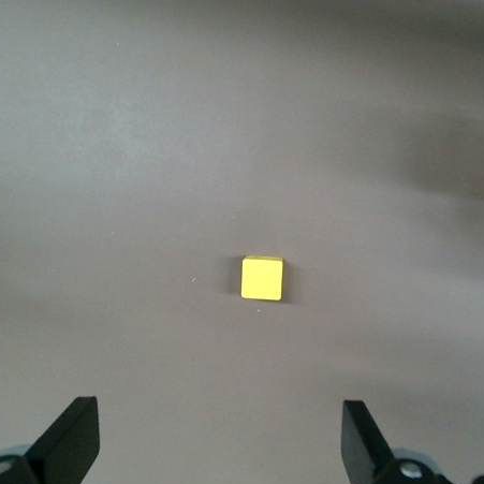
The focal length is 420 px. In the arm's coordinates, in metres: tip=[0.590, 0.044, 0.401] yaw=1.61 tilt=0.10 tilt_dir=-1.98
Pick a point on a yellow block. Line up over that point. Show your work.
Yellow block: at (262, 270)
Going straight down, the gripper lands at: (266, 285)
Gap right in the image ≈ -0.004 m
Gap up in the image ≈ 0.019 m
Image right, in the arm's axes = (cos(yaw), sin(yaw)) = (cos(1.61), sin(1.61)) = (-0.039, 0.999)
Image up, in the arm's axes = (-sin(yaw), cos(yaw)) = (-0.999, -0.039)
Move = gap right × image right + gap up × image up = -0.004 × (-0.039, 0.999) + 0.019 × (-0.999, -0.039) = (-0.019, -0.005) m
New position = tip + move = (0.590, 0.044) + (-0.019, -0.005) = (0.571, 0.039) m
Distance to move = √((-0.019)² + (-0.005)²) = 0.01965 m
Already lined up (within 0.02 m)? 0.01965 < 0.02, so yes
